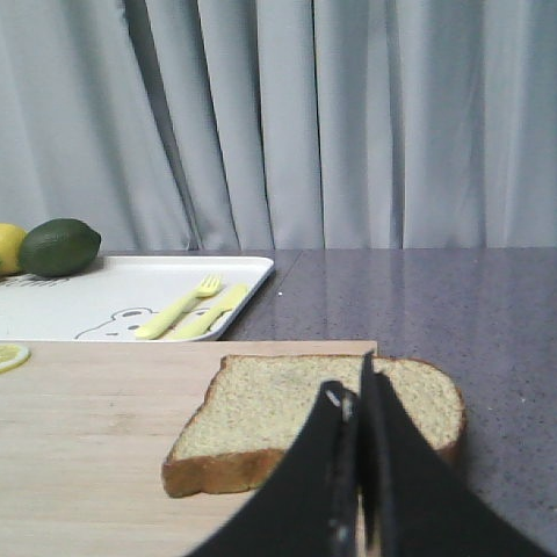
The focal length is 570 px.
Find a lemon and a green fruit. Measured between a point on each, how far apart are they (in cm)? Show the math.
Lemon: at (2, 238), depth ≈ 66.0 cm
Green fruit: at (59, 248), depth ≈ 64.9 cm
Gap in the image plane ≈ 7.2 cm
Depth gap = 66.0 - 64.9 = 1.1 cm
Straight-line distance = sqrt(gap in the image plane^2 + depth gap^2) = sqrt(7.2^2 + 1.1^2) = 7.3 cm
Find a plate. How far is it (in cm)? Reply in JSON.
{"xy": [98, 304], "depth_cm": 57.4}
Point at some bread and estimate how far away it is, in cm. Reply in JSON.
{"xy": [260, 397], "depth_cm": 31.3}
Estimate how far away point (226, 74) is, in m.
0.707
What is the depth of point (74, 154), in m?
0.782
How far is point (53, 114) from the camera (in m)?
0.765
